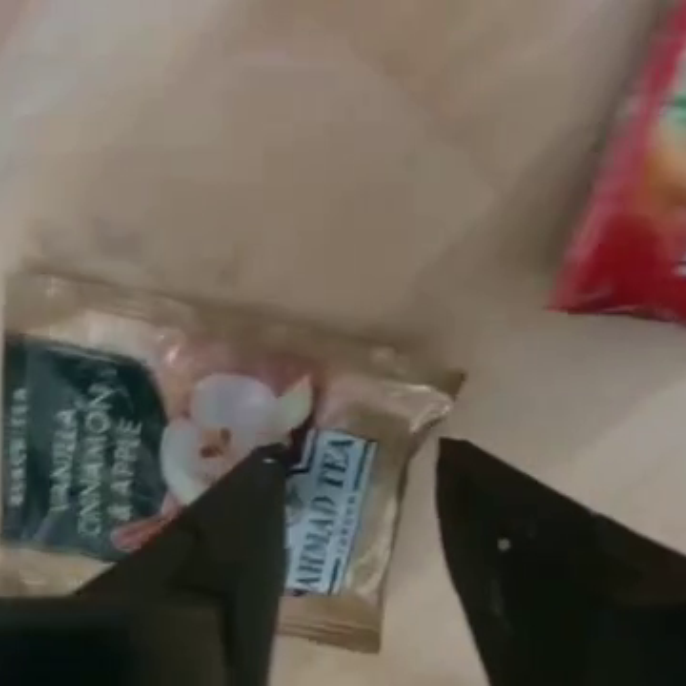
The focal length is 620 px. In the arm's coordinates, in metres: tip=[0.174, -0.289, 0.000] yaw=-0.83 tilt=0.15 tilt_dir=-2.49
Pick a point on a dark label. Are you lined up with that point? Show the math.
Dark label: at (84, 450)
Spot straight below the gripper: (353, 441)
Offset right in the picture ~ -0.051 m
Offset up in the picture ~ -0.004 m
Picture right, in the arm's axes = (cos(yaw), sin(yaw)) = (cos(-0.83), sin(-0.83)) = (0.675, -0.738)
Picture up, in the arm's axes = (-sin(yaw), cos(yaw)) = (0.738, 0.675)
Move = offset right * picture right + offset up * picture up = -0.051 * (0.675, -0.738) + (-0.004) * (0.738, 0.675) = (-0.037, 0.035) m
New position = tip + move = (0.174, -0.289) + (-0.037, 0.035) = (0.137, -0.254) m
Length of the move = sqrt((-0.037)**2 + 0.035**2) = 0.051 m
Lined up (within 0.02 m)? 0.051 >= 0.02, so no
